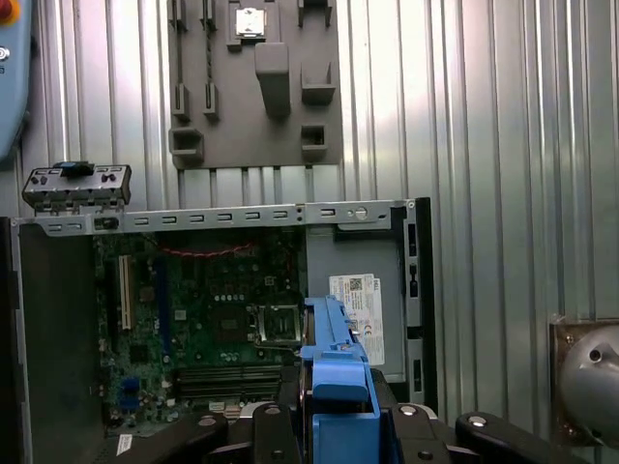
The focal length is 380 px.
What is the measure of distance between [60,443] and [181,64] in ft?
1.397

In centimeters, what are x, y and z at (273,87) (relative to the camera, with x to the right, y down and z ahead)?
(-3.5, -14.6, 37.2)

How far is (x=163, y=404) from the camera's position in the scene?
0.456 m

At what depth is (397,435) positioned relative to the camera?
9.8 centimetres

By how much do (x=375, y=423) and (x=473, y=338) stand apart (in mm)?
418

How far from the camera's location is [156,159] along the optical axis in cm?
47.1

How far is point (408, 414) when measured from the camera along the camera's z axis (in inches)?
4.30

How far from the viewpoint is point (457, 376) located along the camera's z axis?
0.483m

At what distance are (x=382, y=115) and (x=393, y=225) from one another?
0.720ft

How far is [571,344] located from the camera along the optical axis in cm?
47.6

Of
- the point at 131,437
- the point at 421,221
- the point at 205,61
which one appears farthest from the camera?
the point at 205,61

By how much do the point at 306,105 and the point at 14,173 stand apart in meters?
0.368

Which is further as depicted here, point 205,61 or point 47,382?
point 205,61

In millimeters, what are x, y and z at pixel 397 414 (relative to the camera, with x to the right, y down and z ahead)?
(25, 51, 109)

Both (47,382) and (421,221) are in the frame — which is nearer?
(421,221)

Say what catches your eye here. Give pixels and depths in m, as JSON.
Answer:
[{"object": "blue carrier", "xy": [334, 388], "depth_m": 0.118}]

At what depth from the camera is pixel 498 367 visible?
0.483 meters

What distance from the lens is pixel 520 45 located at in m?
0.483
